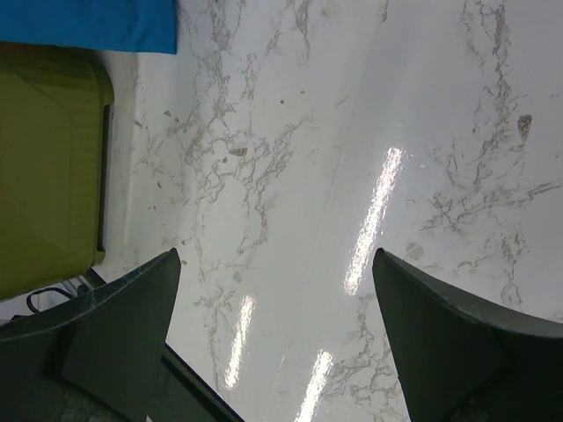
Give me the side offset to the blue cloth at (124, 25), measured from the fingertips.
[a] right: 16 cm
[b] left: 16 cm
[b]
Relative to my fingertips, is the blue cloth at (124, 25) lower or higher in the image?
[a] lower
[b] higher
[b]
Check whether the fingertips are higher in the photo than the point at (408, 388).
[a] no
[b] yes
[b]
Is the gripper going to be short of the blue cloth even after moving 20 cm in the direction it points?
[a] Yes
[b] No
[a]
